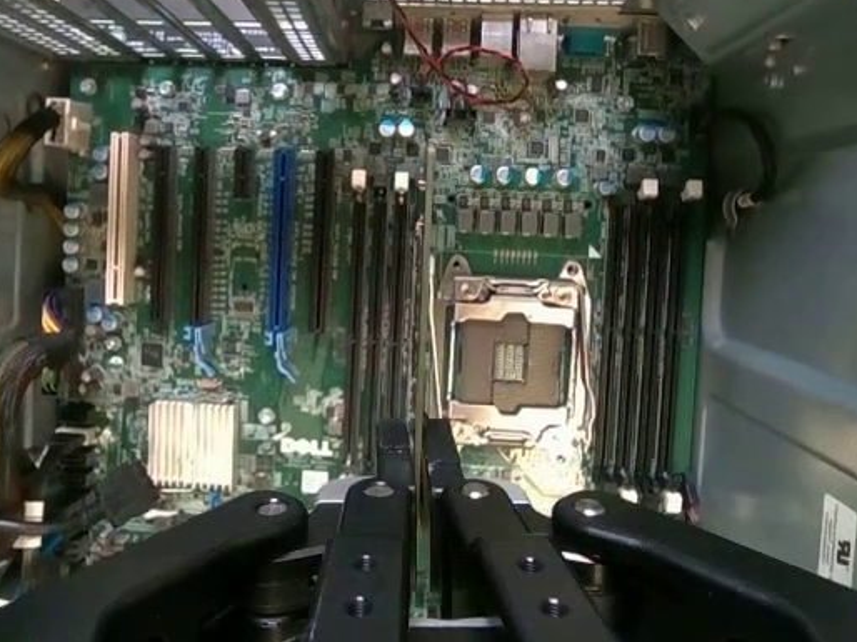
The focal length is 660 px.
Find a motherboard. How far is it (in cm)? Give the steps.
Pixel: (315, 254)
Opposite edges: (66, 279), (695, 265)
Size in pixels = √((695 - 66)² + (279 - 265)²) = 629 px
Actual size ≈ 31.7 cm
Depth = focal length × actual size / size in pixels = 660 × 31.7 / 629 = 33.3 cm
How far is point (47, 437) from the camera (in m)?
0.340
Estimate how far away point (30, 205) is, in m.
0.321
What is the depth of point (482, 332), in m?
0.325
